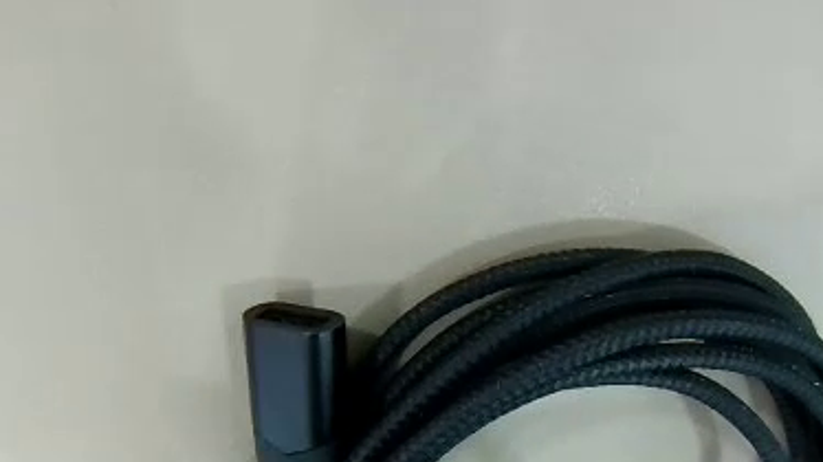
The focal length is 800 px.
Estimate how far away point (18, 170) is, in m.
0.131
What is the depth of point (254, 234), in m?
0.136
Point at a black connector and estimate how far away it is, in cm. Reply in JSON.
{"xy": [298, 348], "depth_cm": 12.5}
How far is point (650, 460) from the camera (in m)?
0.154
